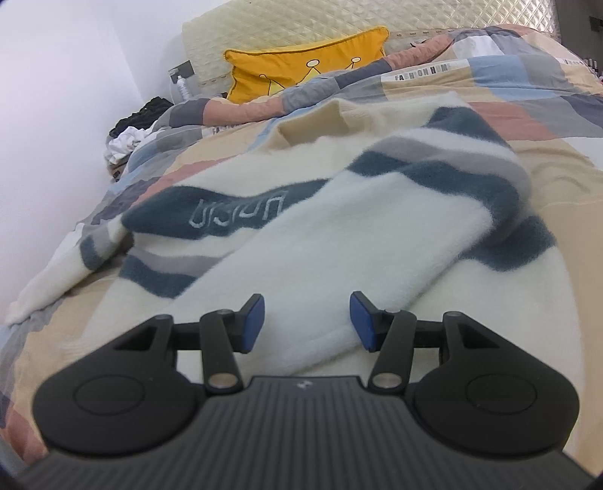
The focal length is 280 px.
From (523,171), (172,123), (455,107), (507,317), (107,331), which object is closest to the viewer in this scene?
(507,317)

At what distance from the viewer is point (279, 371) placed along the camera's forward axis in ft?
0.48

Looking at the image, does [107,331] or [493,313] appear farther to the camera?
[107,331]

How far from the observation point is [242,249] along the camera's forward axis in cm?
23.8

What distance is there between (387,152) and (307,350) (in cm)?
19.6

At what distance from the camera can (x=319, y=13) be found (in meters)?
0.88

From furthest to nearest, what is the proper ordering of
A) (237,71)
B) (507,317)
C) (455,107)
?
1. (237,71)
2. (455,107)
3. (507,317)

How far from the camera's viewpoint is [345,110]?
0.41m

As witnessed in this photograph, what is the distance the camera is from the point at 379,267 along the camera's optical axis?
0.17 m

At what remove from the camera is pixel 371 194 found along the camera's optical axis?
8.57 inches

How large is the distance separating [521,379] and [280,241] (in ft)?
0.65

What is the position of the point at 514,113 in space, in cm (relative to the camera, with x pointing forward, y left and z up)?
(37.3, -38.3, 22.2)

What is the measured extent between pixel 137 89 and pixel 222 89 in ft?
2.22

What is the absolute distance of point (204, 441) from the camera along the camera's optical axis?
36mm

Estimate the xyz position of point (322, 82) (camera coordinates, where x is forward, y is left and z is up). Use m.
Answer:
(0.702, -0.045, 0.424)

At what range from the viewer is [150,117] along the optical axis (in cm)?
118.4

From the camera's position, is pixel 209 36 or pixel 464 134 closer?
pixel 464 134

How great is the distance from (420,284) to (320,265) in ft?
0.23

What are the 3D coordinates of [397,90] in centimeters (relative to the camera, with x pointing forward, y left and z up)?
(59.0, -22.2, 34.8)

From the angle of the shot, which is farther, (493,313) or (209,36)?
(209,36)

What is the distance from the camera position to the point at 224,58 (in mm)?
1054

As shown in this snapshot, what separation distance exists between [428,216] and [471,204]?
0.106 feet

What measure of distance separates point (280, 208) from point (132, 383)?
0.829ft
